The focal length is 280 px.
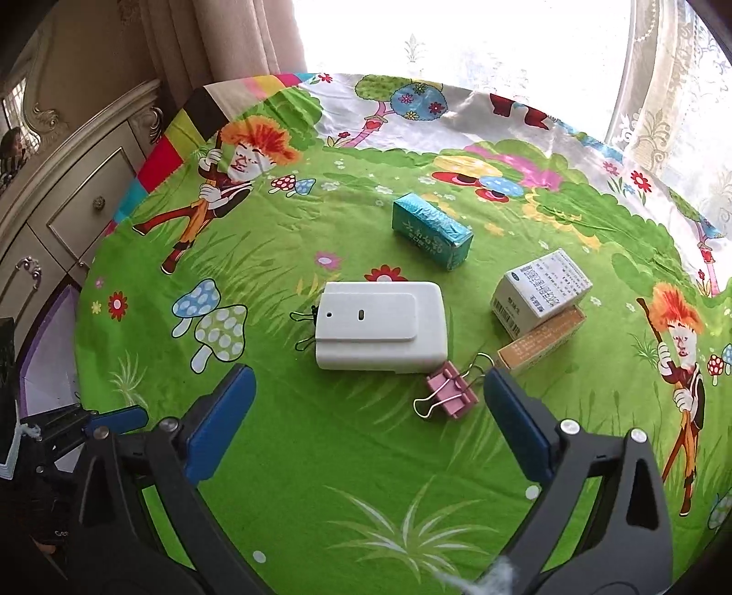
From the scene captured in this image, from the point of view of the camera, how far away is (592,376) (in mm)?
158

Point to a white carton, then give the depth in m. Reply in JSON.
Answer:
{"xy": [540, 292], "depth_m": 0.160}

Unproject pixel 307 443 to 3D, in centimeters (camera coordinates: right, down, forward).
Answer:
(-4.0, 10.0, 15.5)

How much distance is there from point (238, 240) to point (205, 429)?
23.8 centimetres

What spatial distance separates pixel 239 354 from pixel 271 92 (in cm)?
39.8

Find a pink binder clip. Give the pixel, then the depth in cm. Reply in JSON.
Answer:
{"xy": [451, 396], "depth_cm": 14.9}

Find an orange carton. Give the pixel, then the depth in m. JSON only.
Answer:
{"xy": [542, 341], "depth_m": 0.150}

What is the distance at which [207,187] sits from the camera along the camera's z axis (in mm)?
323

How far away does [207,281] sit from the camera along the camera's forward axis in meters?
0.239

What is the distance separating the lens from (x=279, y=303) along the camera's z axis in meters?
0.219

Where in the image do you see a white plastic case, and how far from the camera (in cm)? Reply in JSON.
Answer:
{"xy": [382, 331], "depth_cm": 17.0}

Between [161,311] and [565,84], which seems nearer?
[161,311]

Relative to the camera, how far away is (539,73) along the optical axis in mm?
302

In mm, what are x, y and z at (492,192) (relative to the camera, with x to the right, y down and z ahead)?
(140, -105, 292)

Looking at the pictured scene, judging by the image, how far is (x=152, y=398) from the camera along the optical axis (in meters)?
0.169

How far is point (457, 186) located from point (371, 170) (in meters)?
0.106

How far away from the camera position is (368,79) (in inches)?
16.91

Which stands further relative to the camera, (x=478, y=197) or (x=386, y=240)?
(x=478, y=197)

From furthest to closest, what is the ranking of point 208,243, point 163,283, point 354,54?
point 354,54, point 208,243, point 163,283

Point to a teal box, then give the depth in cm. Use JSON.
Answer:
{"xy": [430, 230], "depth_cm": 21.6}

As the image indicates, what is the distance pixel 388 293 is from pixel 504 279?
0.080 meters

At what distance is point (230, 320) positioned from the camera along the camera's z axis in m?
0.212
